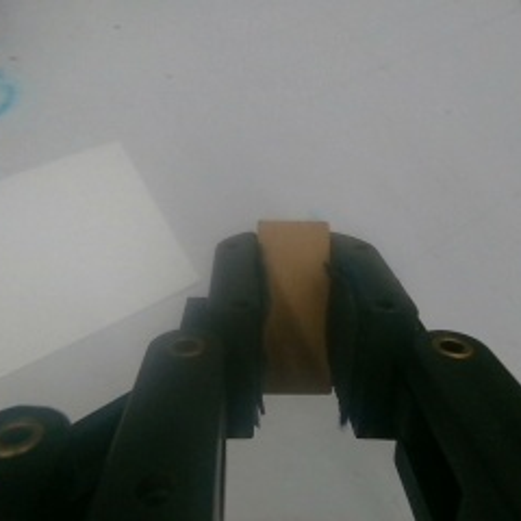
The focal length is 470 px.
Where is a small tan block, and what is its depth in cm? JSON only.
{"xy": [294, 311], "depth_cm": 9.8}
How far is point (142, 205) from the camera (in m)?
0.246
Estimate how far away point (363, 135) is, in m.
0.285
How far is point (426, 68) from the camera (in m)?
0.319
